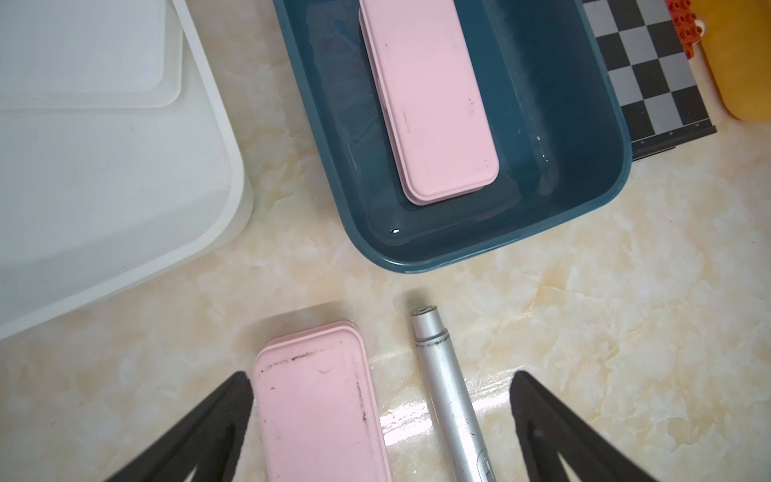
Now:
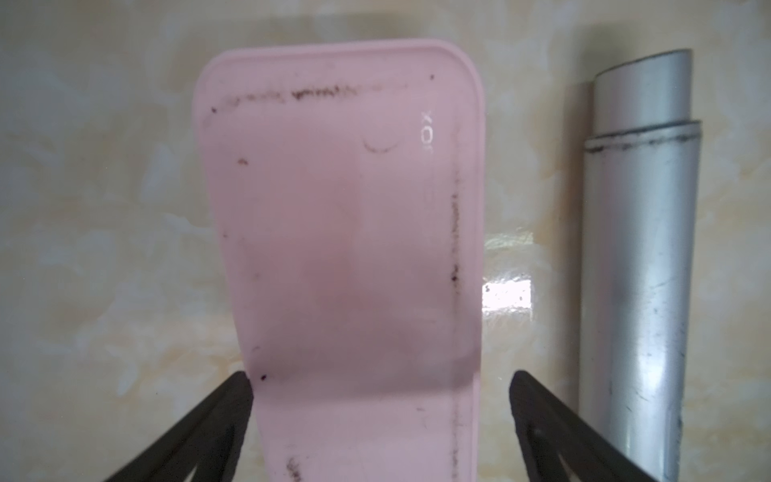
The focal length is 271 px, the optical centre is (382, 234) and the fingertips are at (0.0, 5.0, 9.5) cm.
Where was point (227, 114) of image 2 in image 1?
[267, 371]
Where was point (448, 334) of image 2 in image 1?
[367, 447]
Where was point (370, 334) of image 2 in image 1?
[331, 455]
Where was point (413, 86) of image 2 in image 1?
[334, 346]
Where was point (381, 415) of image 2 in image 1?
out of view
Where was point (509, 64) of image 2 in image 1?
[378, 311]
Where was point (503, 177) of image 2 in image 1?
[387, 357]
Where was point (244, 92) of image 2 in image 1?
[273, 362]
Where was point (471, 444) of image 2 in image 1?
out of view
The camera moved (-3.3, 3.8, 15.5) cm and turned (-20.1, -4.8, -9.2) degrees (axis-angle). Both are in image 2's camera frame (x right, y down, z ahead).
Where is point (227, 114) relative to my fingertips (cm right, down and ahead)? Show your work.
In image 1: (267, 371)
Lens distortion: small, but non-square pixels can throw off triangulation
Estimated depth ~ 7.6 cm
Right of the camera ~ -4.3 cm
Down from the camera ~ -3.2 cm
Offset = (right, down, depth) - fingertips = (-4.3, -3.2, 7.6) - (0.0, 5.0, 9.5) = (-4.3, -8.2, -1.9) cm
Between the fingers? no
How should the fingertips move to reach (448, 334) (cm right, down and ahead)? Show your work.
In image 1: (367, 447)
Lens distortion: small
With the camera's turn undone = (367, 447) rotated by (20.1, 4.8, 9.2) degrees = (369, 320)
Shift in x = 369 - 448 = -79 px
Pixels from centre = 369 - 382 = -13 px
Depth = (focal length * move right - pixels from centre * move ahead) / shift = (271 * (-3.3) - (-13) * 15.5) / (-79) = (-894.3 - (-201.5)) / (-79) = -692.8 / (-79) = 8.8 cm
Right of the camera ~ 2.2 cm
Down from the camera ~ 3.0 cm
Offset = (right, down, depth) - fingertips = (2.2, 3.0, 8.8) - (0.0, 5.0, 9.5) = (2.2, -2.0, -0.7) cm
Between the fingers? no
